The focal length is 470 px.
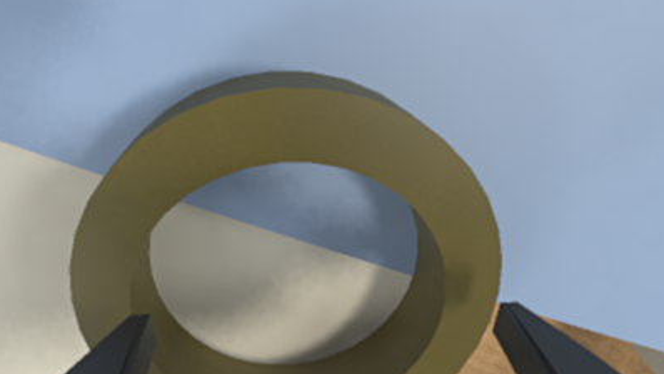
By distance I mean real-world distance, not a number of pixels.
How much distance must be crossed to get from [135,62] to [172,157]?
0.03 meters

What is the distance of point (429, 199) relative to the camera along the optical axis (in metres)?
0.10

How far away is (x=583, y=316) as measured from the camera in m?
0.15

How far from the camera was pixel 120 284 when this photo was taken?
0.315 ft

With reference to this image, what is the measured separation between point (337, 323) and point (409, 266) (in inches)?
1.13

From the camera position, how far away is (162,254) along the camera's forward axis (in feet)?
0.40

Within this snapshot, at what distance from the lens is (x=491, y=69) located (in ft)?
0.38

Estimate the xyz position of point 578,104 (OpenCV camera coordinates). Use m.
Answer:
(0.072, -0.024, 0.122)

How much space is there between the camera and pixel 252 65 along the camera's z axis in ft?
0.35

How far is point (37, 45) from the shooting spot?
0.312 feet

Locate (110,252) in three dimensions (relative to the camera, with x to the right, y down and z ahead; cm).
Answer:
(-4.8, 1.4, 9.3)

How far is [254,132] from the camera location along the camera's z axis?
3.47 inches

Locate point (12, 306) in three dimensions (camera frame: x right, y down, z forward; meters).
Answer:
(-0.102, 0.038, 0.122)

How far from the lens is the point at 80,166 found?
0.355ft
